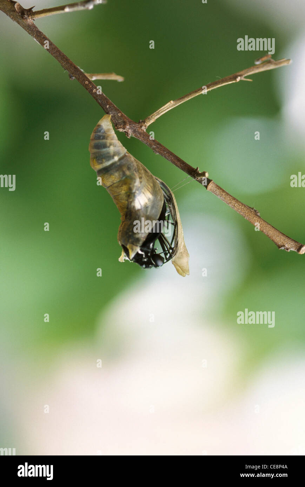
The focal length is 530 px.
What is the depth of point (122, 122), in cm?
11.0
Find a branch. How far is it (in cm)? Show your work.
Position in the image: (216, 85)
Edge pixels: (140, 120), (289, 60)
Size in pixels = sqrt((289 - 140)**2 + (120 - 60)**2) = 161 px
Actual size ~ 3.2 cm
Distance = focal length * actual size / size in pixels = 530 * 3.2 / 161 = 10.5 cm
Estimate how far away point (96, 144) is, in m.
0.112
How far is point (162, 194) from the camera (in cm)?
11.7
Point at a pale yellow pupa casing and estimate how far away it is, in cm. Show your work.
Position in the image: (131, 191)
Edge pixels: (96, 125), (181, 274)
Size in pixels = sqrt((181 - 96)**2 + (274 - 125)**2) = 172 px
Actual size ~ 3.7 cm
Distance = focal length * actual size / size in pixels = 530 * 3.7 / 172 = 11.4 cm
